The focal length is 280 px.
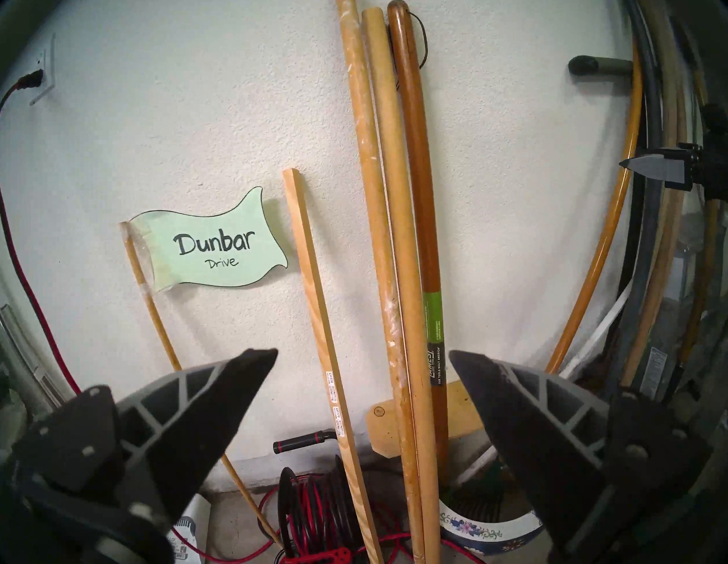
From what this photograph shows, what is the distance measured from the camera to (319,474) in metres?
0.824

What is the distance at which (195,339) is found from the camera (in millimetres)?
518

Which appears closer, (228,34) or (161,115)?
(228,34)

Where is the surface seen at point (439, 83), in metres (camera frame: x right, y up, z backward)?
(0.119, 0.313, -0.404)

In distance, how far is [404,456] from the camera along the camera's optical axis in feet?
1.351

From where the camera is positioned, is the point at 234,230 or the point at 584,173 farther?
the point at 584,173

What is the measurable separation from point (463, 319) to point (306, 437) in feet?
1.607

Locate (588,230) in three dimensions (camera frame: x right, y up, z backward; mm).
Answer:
(518, 119, -579)

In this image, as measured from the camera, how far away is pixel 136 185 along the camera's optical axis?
38.7cm

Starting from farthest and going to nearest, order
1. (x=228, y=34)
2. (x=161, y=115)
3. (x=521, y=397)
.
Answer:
(x=161, y=115), (x=228, y=34), (x=521, y=397)

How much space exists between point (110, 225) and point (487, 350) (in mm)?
848

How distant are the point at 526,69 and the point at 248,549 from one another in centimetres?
136.6

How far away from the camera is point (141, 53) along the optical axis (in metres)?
0.303

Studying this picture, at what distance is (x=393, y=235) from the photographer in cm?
36.2

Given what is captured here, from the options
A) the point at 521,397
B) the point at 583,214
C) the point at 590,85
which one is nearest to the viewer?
the point at 521,397

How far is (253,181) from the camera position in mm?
421

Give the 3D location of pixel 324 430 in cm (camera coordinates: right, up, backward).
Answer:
(-10.5, -39.5, -71.3)

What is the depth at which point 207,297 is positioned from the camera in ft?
1.589

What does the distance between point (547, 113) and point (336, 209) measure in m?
0.425

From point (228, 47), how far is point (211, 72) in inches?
1.68

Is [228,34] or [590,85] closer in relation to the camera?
[228,34]

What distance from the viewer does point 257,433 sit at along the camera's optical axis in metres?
0.673
